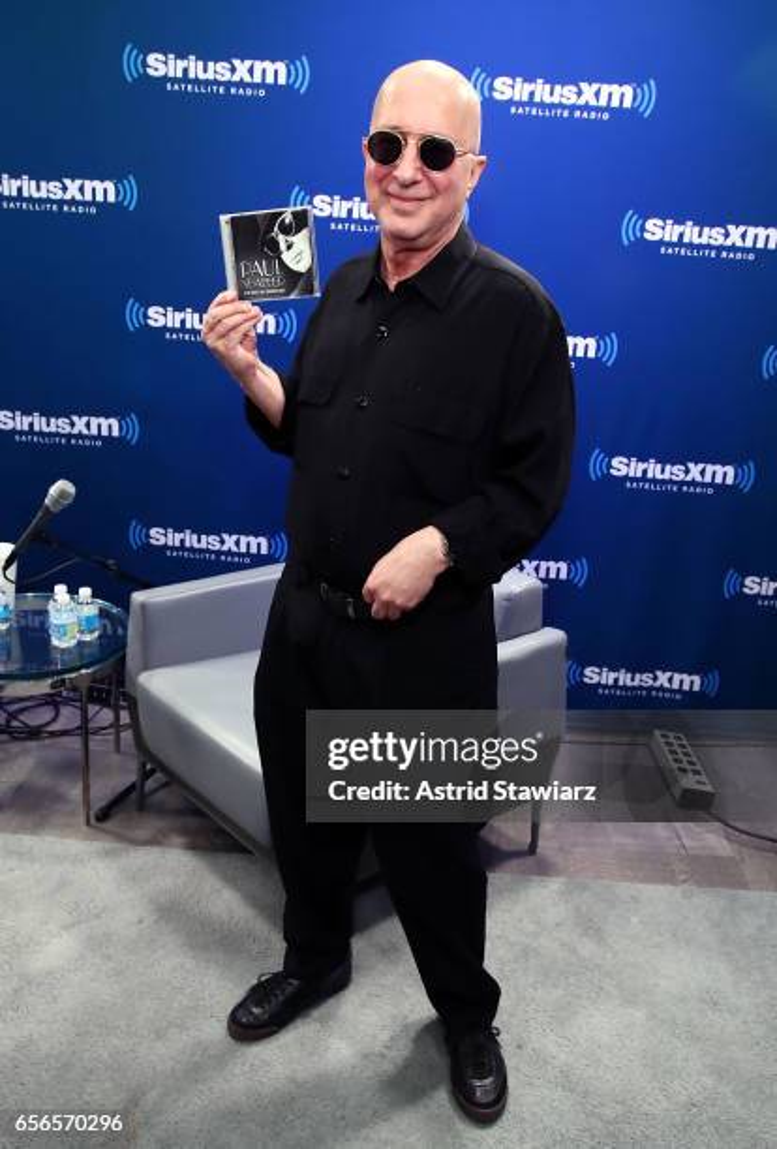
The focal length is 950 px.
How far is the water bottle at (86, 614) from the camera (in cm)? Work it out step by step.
Opposite edges: (86, 586), (90, 641)
Physical span ≈ 14.5 cm
Apparent span = √((90 − 86)² + (641 − 586)²) = 55 px
Depth = focal length × physical span ÷ apparent span = 950 × 14.5 ÷ 55 = 250.5 cm
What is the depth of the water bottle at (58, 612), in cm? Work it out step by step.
Opposite edges: (59, 584), (57, 648)
Physical span ≈ 16.2 cm
Apparent span = √((59 − 57)² + (648 − 584)²) = 64 px
Depth = focal length × physical span ÷ apparent span = 950 × 16.2 ÷ 64 = 240.5 cm
